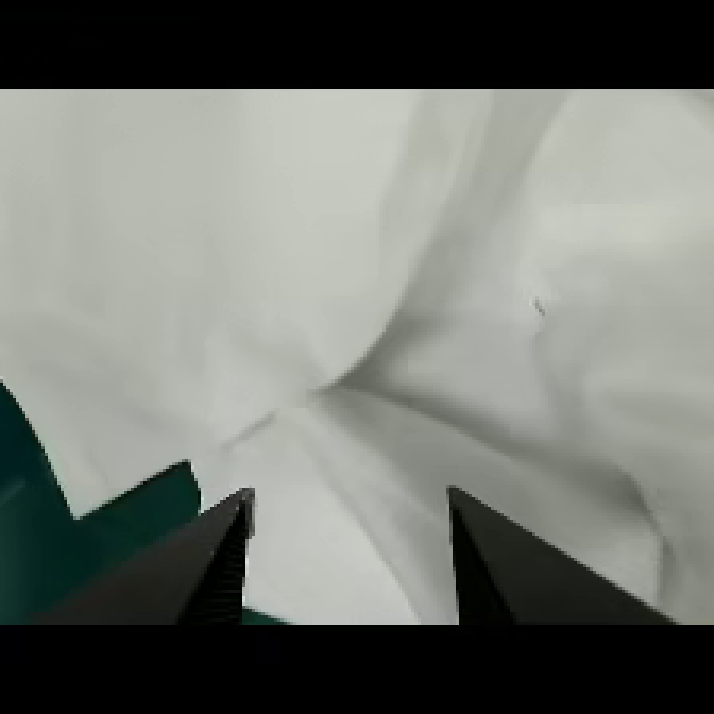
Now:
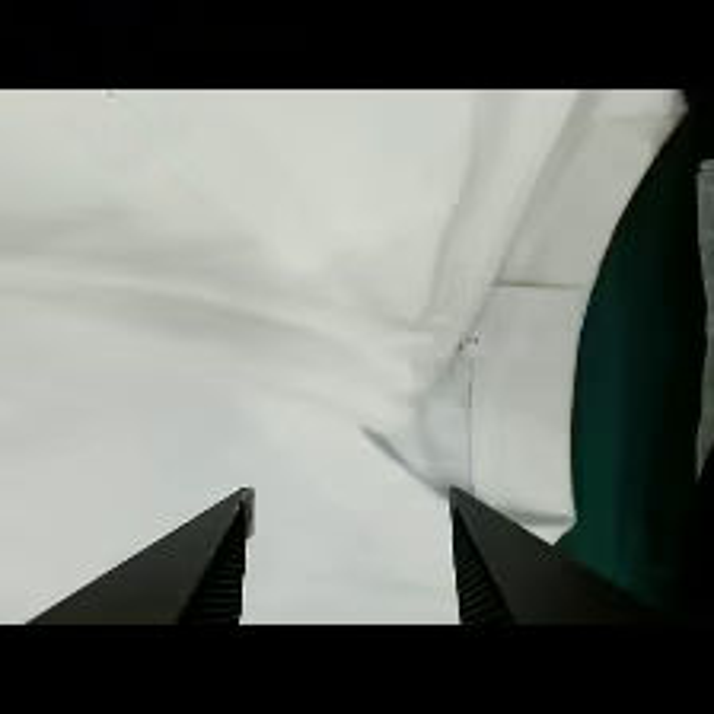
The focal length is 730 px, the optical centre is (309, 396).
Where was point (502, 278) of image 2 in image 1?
out of view
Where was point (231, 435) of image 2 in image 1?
out of view
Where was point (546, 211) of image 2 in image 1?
out of view
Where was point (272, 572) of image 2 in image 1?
out of view
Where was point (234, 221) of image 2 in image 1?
out of view
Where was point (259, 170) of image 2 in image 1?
out of view
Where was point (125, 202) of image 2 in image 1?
out of view
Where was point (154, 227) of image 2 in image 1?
out of view
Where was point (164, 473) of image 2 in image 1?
out of view
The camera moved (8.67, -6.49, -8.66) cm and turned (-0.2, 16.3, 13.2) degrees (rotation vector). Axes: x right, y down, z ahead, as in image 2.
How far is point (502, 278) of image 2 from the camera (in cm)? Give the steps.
Same point in image 1: out of view, so can't triangulate
Depth by eye ≈ 23.0 cm
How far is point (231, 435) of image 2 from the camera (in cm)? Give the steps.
Same point in image 1: out of view, so can't triangulate
Depth by eye ≈ 25.7 cm
